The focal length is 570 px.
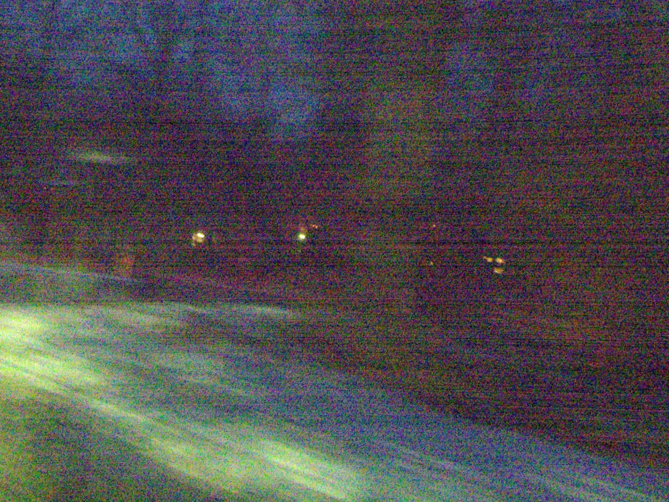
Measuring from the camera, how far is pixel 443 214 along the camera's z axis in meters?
28.8

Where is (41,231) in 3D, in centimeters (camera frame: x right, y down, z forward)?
(-1443, -94, 2703)

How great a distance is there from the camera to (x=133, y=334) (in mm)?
6698

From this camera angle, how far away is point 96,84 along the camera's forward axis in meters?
7.08

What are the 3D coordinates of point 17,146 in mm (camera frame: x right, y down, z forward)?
(-16447, -5228, 28400)

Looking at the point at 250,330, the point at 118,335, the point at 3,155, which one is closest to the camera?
the point at 118,335

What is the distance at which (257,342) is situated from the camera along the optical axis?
7068mm

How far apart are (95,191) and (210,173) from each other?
25.5 m

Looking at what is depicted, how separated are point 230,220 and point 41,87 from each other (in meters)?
12.5

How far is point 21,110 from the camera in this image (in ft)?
98.0

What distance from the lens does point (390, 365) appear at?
6.34 meters

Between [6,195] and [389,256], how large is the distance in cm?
2362

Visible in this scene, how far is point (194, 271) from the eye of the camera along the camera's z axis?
93.6 ft

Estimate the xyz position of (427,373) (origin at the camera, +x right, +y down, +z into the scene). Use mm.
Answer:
(987, 1258, 6213)

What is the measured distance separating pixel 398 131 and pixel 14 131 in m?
29.2

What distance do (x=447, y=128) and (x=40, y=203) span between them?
91.3 ft

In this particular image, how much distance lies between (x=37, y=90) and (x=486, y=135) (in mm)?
27926

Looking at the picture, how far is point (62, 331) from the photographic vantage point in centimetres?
638

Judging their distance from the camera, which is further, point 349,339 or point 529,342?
point 529,342

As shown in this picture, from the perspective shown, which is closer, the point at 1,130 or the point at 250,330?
the point at 250,330

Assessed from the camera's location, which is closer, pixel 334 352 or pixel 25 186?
pixel 334 352

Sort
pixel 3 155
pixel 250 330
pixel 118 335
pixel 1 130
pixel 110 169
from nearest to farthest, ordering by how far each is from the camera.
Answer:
pixel 118 335 → pixel 110 169 → pixel 250 330 → pixel 3 155 → pixel 1 130

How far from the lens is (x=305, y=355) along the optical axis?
21.8ft
